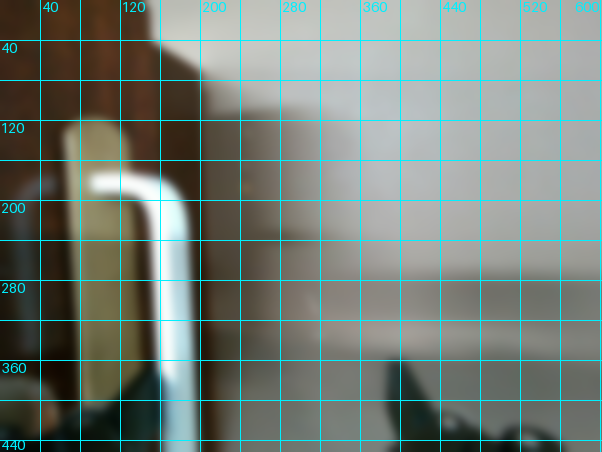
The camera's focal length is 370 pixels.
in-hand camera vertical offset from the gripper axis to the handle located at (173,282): 4.6 centimeters up.
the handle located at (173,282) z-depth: 13.1 centimeters.
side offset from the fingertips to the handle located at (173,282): 3.6 centimeters to the left.
